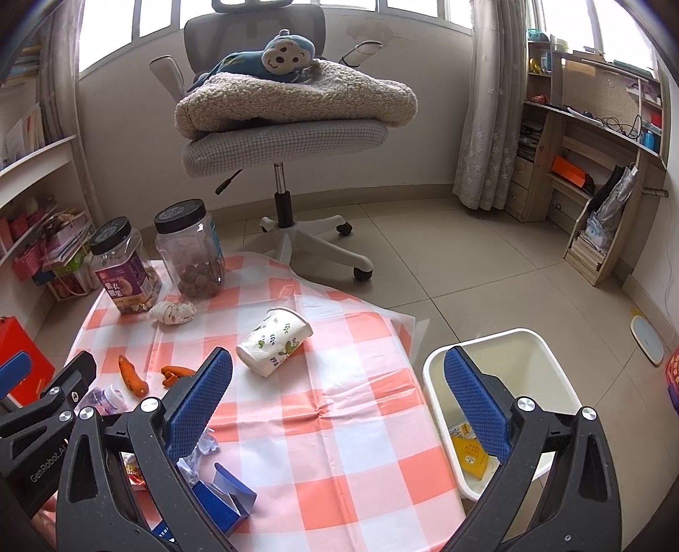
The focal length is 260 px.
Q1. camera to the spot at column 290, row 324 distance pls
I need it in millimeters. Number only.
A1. 312

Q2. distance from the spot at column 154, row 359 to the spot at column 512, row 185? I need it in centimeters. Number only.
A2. 170.3

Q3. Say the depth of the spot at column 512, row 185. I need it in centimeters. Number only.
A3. 121.4

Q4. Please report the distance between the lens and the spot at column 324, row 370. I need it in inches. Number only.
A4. 12.5

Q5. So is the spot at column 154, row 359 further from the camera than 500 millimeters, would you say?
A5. No.

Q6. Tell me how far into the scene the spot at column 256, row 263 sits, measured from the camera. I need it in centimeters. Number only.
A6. 51.1

